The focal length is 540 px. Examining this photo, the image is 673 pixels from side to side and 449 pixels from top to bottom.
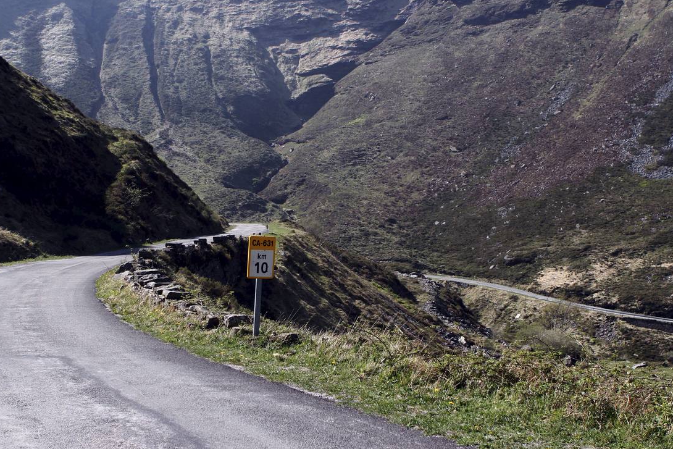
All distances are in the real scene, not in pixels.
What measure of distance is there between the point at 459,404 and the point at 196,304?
28.2 feet

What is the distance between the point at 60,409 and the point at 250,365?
3409mm

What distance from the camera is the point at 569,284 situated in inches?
2878

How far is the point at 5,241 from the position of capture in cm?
2566

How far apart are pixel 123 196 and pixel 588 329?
49.0 metres

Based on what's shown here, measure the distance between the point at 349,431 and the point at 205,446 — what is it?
1.60 m

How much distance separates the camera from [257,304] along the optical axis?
36.1 ft

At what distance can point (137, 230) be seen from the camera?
3814cm

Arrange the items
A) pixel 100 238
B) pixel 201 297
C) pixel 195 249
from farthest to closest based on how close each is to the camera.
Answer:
pixel 100 238 → pixel 195 249 → pixel 201 297

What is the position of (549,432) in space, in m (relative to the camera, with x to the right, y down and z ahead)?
(2.58, 2.51, 6.77)

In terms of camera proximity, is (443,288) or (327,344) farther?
(443,288)

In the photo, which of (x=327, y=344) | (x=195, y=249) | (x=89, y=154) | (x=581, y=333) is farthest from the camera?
(x=581, y=333)

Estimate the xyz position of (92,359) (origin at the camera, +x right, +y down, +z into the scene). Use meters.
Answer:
(-4.08, 2.25, 8.95)

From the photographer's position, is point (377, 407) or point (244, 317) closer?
point (377, 407)

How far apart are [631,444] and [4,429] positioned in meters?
6.83

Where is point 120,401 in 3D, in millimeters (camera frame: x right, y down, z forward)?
(-2704, 2204, 6703)

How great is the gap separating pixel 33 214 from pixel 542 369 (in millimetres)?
32306

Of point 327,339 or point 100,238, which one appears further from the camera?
point 100,238

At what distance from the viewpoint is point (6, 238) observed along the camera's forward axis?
26.0 meters

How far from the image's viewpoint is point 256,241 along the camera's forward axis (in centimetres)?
1104

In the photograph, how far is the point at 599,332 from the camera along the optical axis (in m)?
59.1

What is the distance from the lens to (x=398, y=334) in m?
13.0

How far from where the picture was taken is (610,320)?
60423 millimetres
